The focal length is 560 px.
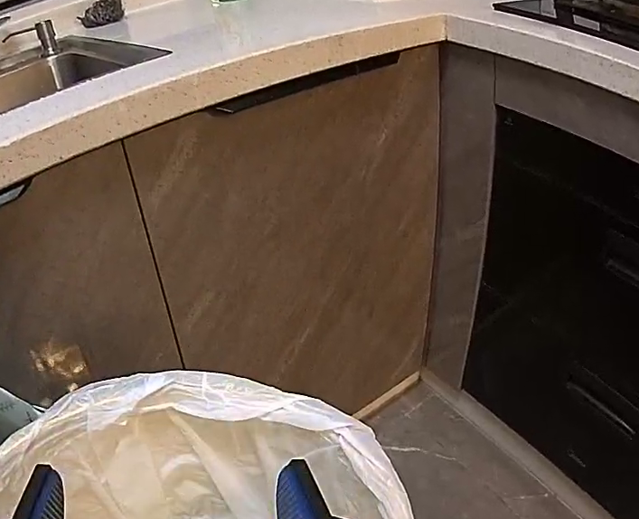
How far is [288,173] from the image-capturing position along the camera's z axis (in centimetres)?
70.2

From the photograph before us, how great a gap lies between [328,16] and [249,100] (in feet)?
0.757

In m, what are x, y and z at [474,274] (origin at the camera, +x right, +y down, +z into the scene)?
(0.274, 0.019, 0.960)

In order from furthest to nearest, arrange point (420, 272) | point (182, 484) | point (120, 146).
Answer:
point (420, 272) → point (120, 146) → point (182, 484)

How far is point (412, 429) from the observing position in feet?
3.651

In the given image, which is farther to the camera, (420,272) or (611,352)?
(420,272)

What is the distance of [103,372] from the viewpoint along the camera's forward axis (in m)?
0.638

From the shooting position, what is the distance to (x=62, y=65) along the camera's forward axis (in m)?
0.827

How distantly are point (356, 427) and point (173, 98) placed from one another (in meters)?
0.398

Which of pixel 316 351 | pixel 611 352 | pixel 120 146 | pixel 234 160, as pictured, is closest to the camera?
pixel 120 146

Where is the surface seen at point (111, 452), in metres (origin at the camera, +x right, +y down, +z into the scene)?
(-0.122, 0.115, 0.304)

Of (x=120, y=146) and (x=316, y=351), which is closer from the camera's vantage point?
(x=120, y=146)

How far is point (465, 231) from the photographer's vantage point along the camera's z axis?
933mm

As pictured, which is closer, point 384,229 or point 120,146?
point 120,146

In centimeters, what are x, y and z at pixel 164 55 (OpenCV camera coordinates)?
(-17.2, -24.9, 62.5)

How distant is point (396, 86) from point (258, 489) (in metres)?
0.602

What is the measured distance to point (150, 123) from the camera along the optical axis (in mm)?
532

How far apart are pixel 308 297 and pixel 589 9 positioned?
665 mm

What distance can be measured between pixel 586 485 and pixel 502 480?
17.8 centimetres

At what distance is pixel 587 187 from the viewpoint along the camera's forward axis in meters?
0.708

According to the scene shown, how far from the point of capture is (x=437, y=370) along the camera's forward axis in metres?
1.157

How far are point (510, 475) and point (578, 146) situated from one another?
650 mm

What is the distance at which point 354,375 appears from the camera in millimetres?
1010
